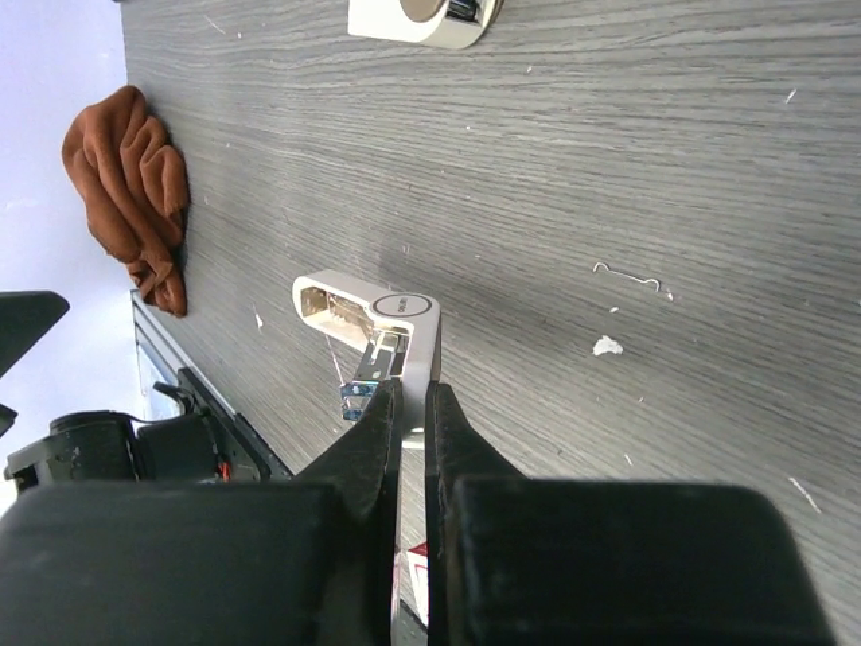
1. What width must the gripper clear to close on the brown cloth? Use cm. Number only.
9.0
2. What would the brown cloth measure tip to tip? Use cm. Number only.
19.9
